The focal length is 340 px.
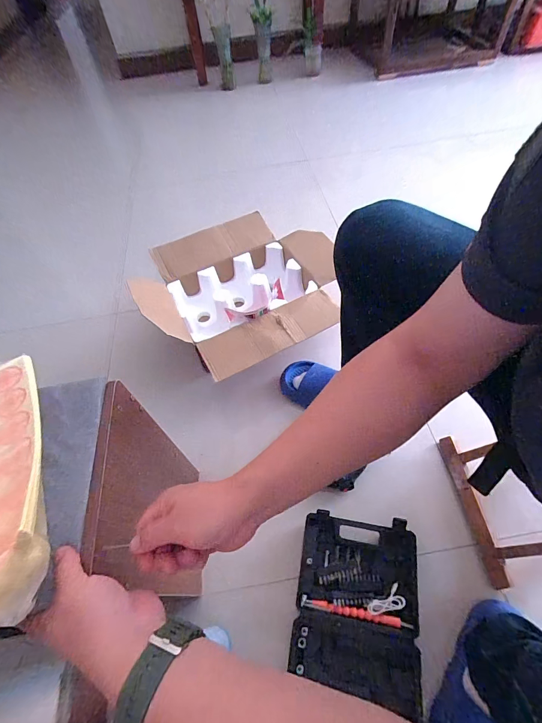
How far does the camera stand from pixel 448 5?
5.968 feet

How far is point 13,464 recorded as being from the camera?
0.322 metres

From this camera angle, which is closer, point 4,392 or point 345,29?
point 4,392

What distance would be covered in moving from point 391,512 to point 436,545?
3.78 inches

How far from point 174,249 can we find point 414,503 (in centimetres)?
95.0

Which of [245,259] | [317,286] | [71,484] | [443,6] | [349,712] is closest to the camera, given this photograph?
[349,712]

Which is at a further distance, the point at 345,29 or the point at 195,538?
the point at 345,29

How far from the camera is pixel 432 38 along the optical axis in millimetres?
1885

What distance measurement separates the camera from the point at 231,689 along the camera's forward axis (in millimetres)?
231

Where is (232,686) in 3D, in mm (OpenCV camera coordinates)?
(-27, 223, 233)

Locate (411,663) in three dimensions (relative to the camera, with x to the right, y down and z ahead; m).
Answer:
(0.224, 0.481, 0.541)

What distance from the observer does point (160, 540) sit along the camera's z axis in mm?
321

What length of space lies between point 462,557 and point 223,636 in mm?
463

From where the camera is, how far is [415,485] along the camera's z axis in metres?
0.727

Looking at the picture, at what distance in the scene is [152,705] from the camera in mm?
225

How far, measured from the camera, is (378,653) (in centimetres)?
55.5

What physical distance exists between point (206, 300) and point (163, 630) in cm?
84.7

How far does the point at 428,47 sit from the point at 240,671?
8.990ft

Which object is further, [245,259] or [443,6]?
[443,6]

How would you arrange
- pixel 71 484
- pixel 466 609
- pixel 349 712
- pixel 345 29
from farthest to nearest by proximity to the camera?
pixel 345 29 > pixel 466 609 > pixel 71 484 > pixel 349 712

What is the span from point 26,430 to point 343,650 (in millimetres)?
592

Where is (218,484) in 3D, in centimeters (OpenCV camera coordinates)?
(-5.2, 12.2, 33.6)

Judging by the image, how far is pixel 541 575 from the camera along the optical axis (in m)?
0.574
